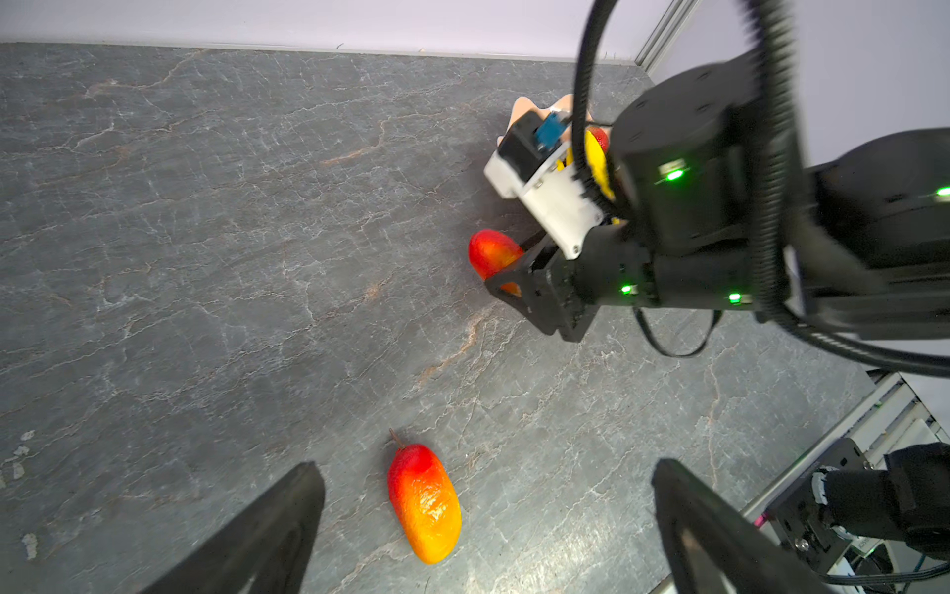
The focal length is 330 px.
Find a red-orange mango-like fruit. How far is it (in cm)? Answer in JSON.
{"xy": [424, 504], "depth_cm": 25.1}
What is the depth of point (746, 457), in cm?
39.9
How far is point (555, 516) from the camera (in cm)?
31.2
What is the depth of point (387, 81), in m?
0.49
